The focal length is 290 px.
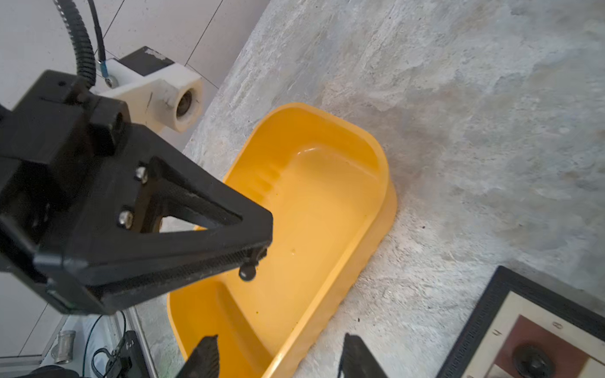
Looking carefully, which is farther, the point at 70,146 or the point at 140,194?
the point at 140,194

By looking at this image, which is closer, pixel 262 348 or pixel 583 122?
pixel 583 122

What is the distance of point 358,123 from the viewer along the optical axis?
1.038 feet

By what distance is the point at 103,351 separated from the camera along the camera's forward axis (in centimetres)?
40.4

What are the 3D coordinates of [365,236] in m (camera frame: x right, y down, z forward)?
(0.043, 0.032, 0.209)

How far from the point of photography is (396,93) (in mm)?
303

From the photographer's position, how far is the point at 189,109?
0.201 m

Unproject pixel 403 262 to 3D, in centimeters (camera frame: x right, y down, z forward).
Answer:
(8.2, 5.7, 24.9)

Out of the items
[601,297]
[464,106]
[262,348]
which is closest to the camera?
[601,297]

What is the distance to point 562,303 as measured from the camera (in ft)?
0.597

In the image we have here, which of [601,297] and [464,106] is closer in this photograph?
[601,297]

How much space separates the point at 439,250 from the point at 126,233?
22.0 centimetres

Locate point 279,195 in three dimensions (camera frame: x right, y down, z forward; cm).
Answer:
(-2.9, 0.8, 33.9)

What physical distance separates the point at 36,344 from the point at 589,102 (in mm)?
887

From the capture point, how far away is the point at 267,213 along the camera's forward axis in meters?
0.145

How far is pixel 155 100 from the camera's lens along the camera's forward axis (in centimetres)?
17.2

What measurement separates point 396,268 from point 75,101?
0.239m

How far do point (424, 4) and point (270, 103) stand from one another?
0.688 ft

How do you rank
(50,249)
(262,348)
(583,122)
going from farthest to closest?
(262,348)
(583,122)
(50,249)

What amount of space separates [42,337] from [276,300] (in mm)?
592

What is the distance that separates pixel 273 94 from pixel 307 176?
0.493 feet

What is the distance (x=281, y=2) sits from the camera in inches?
18.65

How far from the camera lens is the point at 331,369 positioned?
25.3 cm
